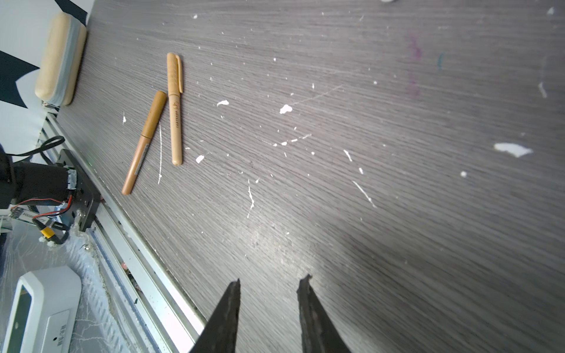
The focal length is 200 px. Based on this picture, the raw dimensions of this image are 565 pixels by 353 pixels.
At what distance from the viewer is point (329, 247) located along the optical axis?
13.8 centimetres

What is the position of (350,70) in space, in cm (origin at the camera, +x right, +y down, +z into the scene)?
(6.0, -7.5, 14.7)

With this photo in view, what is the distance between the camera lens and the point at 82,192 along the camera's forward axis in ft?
1.066

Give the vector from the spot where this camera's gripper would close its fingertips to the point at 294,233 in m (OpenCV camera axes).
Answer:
(0.019, -0.011, 0.057)

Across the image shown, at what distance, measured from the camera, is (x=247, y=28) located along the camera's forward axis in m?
0.205

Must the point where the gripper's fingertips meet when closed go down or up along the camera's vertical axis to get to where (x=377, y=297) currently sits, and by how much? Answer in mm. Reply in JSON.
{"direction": "down", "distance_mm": 18}

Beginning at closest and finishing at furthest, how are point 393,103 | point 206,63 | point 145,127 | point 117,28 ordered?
point 393,103 → point 206,63 → point 145,127 → point 117,28

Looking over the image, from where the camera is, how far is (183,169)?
0.737 ft

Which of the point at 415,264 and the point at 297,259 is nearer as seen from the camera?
the point at 415,264

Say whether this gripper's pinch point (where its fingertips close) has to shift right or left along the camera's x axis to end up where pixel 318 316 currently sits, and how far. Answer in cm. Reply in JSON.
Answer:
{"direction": "right", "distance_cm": 1.8}

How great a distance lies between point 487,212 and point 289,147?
0.122m

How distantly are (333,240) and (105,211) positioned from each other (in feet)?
1.088

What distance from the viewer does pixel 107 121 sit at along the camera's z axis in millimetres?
337

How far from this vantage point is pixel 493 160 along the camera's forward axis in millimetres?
104

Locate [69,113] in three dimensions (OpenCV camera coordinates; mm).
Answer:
(-440, -133, 433)

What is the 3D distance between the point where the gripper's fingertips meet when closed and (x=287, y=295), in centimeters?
6.4

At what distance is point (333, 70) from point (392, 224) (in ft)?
0.372

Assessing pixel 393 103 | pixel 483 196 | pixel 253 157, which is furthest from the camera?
pixel 253 157

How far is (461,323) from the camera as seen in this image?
0.335 feet

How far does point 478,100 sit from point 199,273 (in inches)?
9.46

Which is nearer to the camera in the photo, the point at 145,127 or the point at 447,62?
the point at 447,62

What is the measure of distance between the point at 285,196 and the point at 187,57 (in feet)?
0.702

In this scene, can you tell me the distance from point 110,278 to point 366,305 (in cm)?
30.7

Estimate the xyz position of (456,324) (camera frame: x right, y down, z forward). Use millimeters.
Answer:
(97, 71, 103)

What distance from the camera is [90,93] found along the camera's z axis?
390mm

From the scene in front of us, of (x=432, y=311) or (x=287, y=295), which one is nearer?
(x=432, y=311)

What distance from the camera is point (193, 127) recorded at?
8.88 inches
